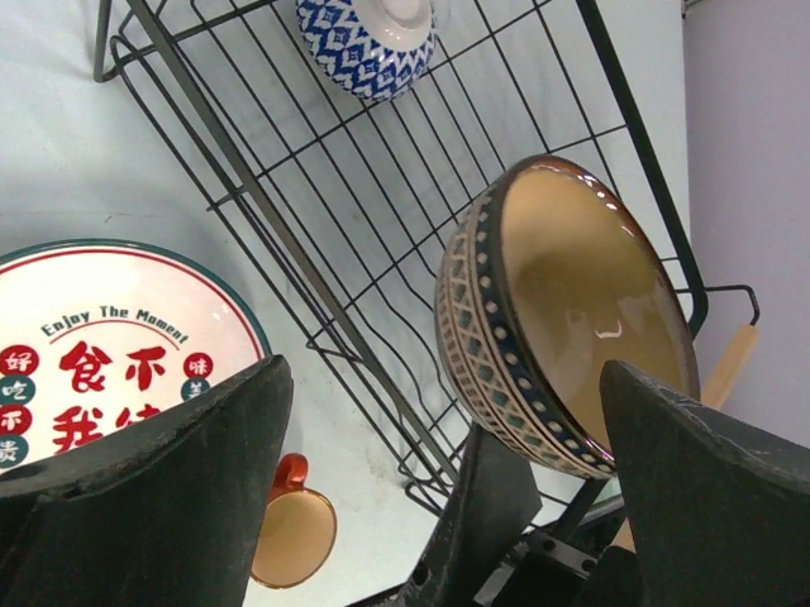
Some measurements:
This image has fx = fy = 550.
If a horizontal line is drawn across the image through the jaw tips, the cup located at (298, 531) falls below it.
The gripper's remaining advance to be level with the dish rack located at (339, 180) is 269 mm.
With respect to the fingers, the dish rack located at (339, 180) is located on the left.
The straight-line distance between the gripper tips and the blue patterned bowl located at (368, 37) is 322 mm.
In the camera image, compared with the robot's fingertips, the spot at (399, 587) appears lower.
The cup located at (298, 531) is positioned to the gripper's left.
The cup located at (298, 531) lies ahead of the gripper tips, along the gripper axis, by 33 mm.
